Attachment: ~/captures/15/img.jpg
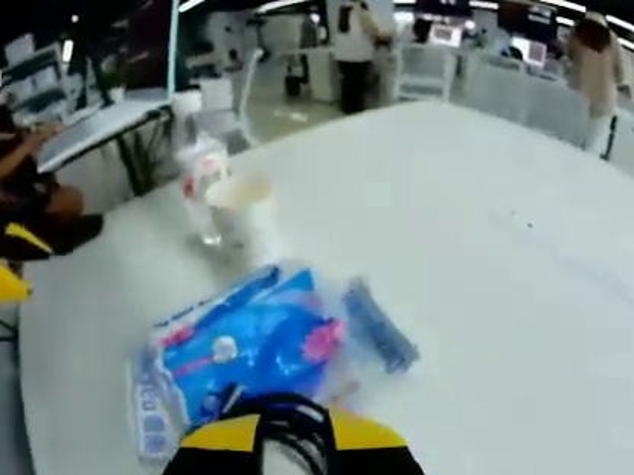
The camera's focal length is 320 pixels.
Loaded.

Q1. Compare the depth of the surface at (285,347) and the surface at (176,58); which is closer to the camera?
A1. the surface at (285,347)

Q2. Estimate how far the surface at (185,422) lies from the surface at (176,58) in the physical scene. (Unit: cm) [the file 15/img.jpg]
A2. 51.0cm

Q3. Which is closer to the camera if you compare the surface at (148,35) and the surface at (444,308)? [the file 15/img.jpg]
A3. the surface at (444,308)

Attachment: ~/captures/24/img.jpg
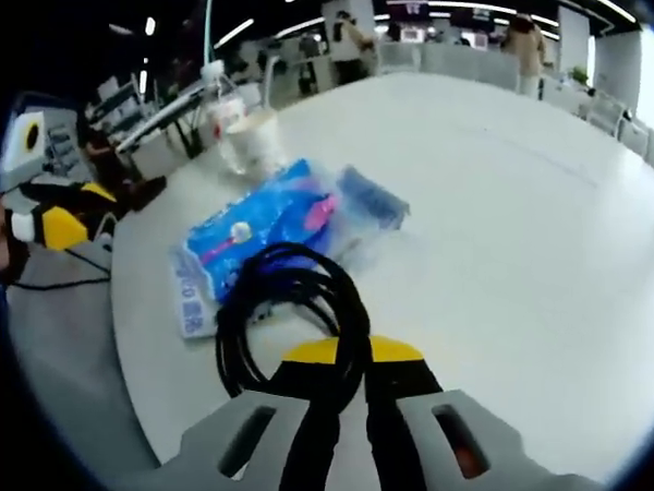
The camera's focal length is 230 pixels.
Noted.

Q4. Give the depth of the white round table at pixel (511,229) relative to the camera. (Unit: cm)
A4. 16.0cm

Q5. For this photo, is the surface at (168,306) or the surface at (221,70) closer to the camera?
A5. the surface at (168,306)

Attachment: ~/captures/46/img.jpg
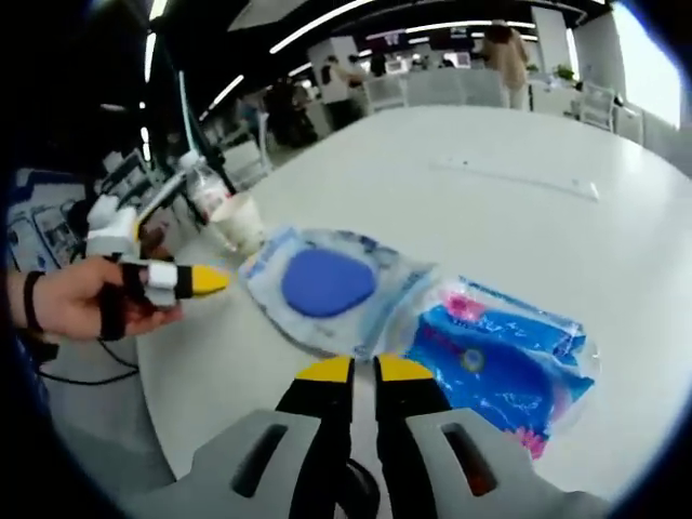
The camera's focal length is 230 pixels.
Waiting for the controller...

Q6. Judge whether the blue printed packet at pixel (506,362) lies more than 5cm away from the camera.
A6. yes

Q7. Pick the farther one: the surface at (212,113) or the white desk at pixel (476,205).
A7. the surface at (212,113)

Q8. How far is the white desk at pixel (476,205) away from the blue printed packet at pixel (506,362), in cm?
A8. 19.6cm

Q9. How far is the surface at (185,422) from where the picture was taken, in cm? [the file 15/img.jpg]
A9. 18.4cm

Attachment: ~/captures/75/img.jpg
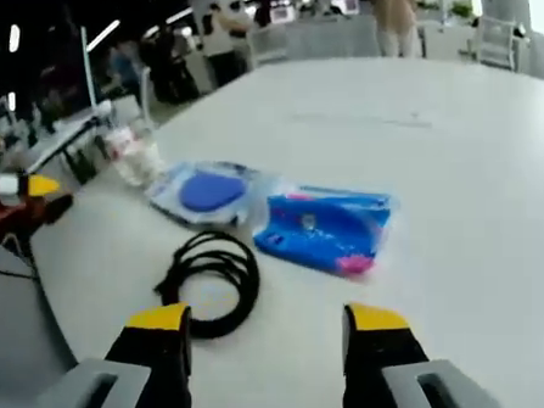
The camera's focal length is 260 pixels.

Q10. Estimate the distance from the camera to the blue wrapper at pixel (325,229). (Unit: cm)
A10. 26.3cm

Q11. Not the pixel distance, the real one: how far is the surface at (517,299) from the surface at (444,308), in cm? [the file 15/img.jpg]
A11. 8.4cm

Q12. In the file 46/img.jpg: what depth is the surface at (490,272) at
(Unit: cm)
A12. 18.0cm

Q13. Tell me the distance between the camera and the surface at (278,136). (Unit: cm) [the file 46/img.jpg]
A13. 370.2cm

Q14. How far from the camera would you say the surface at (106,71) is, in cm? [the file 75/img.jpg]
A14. 348.5cm

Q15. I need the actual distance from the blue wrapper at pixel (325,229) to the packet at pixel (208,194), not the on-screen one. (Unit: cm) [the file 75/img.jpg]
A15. 17.8cm

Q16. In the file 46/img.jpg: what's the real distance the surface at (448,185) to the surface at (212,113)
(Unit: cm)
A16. 527.6cm

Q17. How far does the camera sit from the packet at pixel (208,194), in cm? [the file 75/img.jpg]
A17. 35.8cm

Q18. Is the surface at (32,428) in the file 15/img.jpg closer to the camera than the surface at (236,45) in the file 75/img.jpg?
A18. yes

